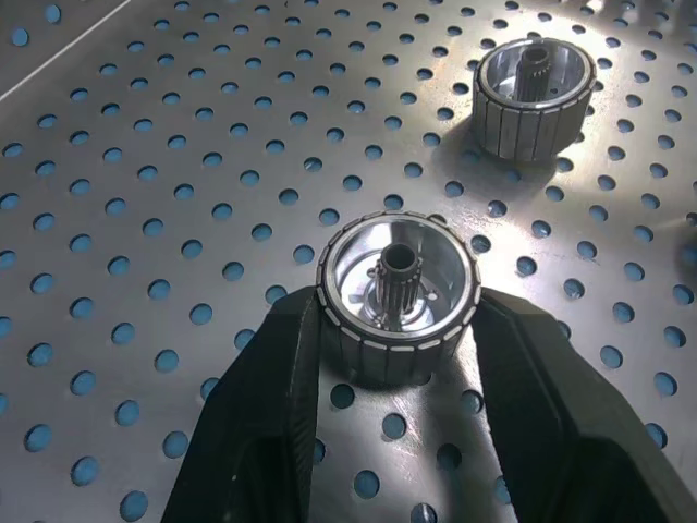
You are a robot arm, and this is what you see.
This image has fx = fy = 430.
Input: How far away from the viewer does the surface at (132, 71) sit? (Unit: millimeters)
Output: 159
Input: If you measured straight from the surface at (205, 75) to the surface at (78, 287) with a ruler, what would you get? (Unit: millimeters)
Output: 90
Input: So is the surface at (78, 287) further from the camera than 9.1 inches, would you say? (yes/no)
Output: No
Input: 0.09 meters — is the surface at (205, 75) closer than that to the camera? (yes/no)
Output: No
